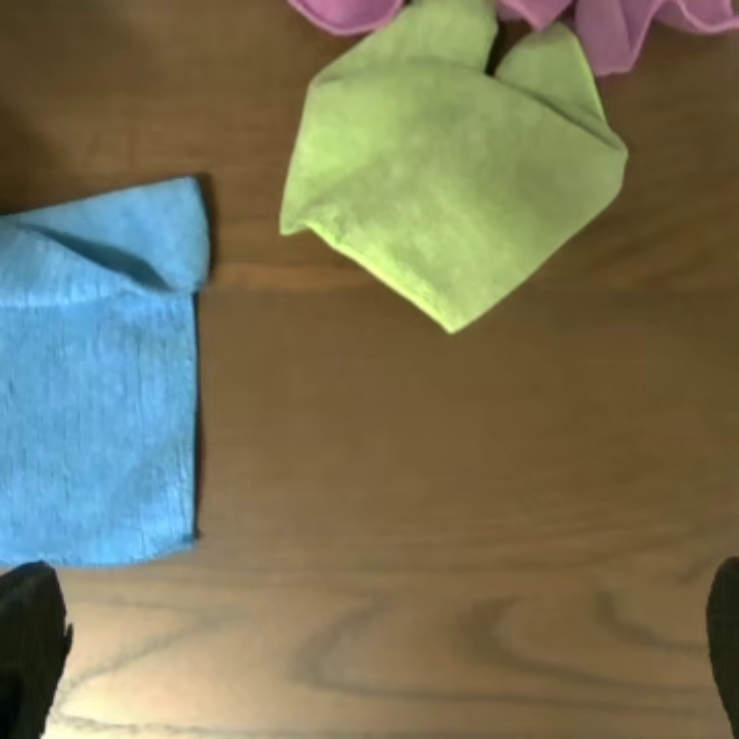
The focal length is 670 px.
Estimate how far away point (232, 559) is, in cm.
37.5
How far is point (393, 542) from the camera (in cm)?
38.2
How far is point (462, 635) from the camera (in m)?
0.377
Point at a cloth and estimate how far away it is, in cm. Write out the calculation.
Location: (456, 163)
Endpoints: (352, 49), (543, 261)
Span in the image = sqrt((543 - 352)**2 + (261 - 49)**2) = 285 px
Actual span ~ 17.2 cm
Distance = focal length * actual span / span in the image = 670 * 17.2 / 285 = 40.4 cm
